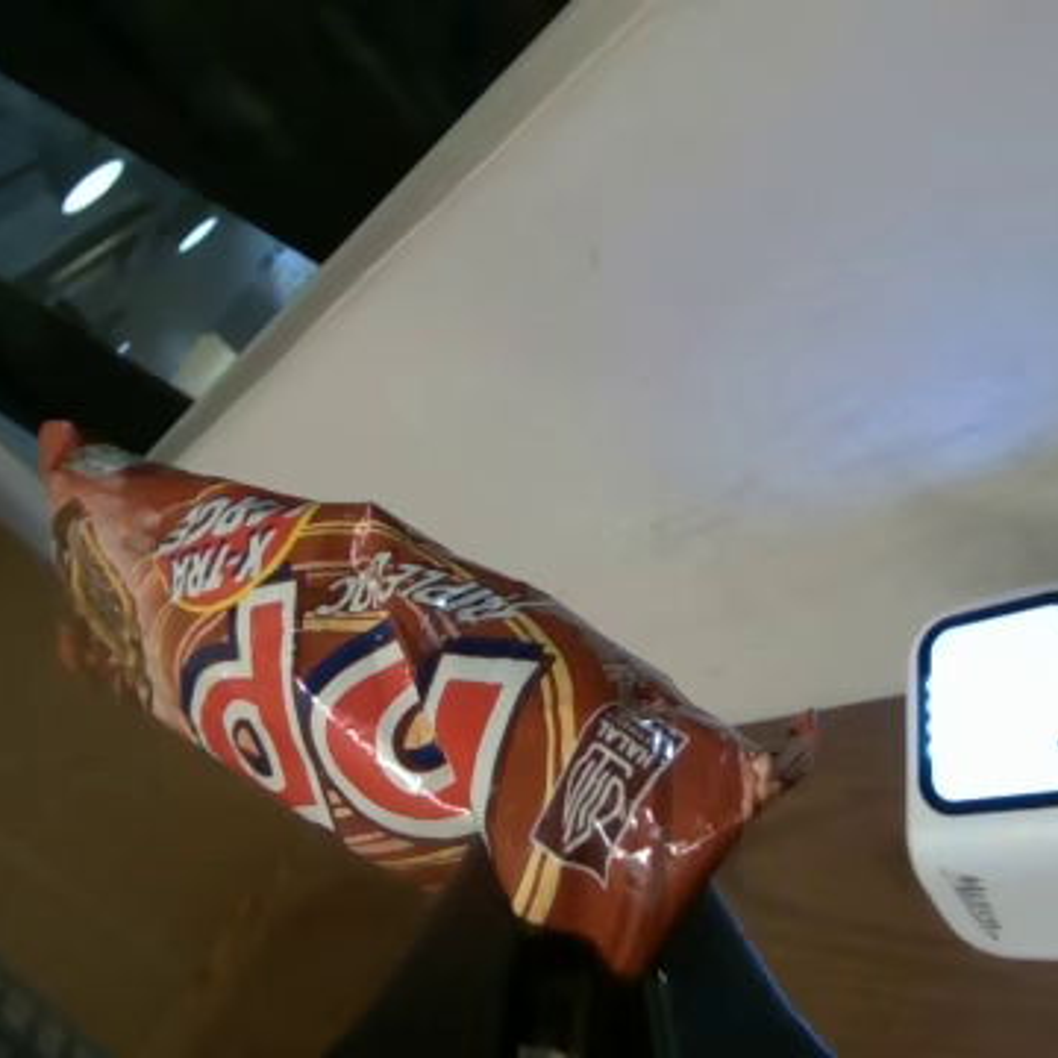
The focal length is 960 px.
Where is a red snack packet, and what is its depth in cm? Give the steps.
Position in the image: (368, 671)
Endpoints: (314, 821), (447, 552)
Size in the image = √((447 − 314)² + (821 − 552)²) = 300 px
Actual size ≈ 3.1 cm
Distance from the camera = focal length × actual size ÷ size in the image = 960 × 3.1 ÷ 300 = 9.9 cm
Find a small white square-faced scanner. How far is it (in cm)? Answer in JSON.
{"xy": [1030, 833], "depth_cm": 32.5}
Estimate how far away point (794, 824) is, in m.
0.50
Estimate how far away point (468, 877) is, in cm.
7.8
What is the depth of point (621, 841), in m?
0.07
